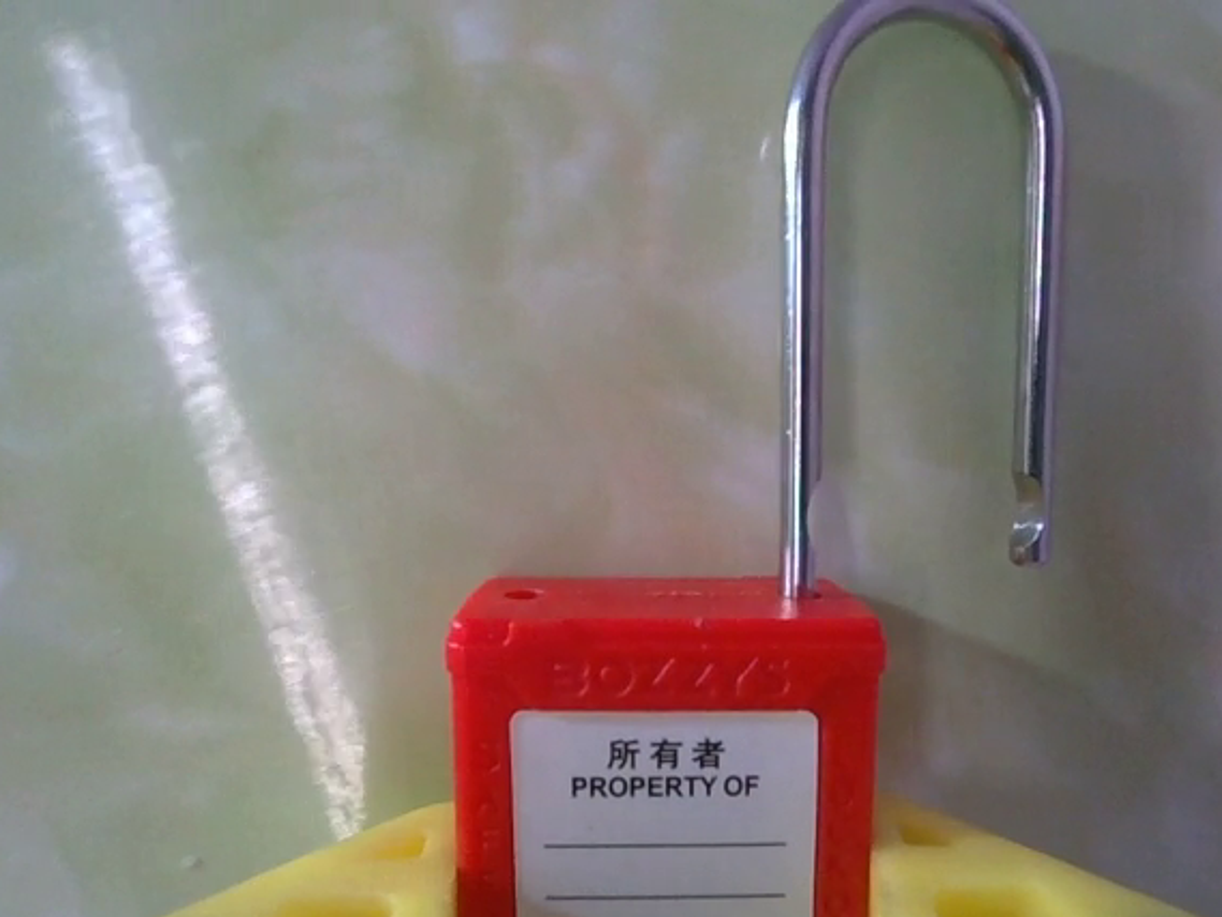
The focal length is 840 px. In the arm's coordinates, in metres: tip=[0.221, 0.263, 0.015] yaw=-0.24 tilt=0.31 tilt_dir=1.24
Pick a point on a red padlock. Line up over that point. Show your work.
Red padlock: pixel (666, 827)
Where the gripper would land: (659, 844)
Error right in the image: about 0.000 m
Error up in the image: about 0.011 m
Image right, in the arm's axes = (cos(yaw), sin(yaw)) = (cos(-0.24), sin(-0.24)) = (0.971, -0.238)
Image up, in the arm's axes = (-sin(yaw), cos(yaw)) = (0.238, 0.971)
Move = error right * image right + error up * image up = 0.000 * (0.971, -0.238) + 0.011 * (0.238, 0.971) = (0.003, 0.011) m
New position = tip + move = (0.221, 0.263) + (0.003, 0.011) = (0.224, 0.274) m
Length of the move = sqrt(0.003^2 + 0.011^2) = 0.011 m
Lined up before the move (within 0.02 m)? 0.011 < 0.02, so yes
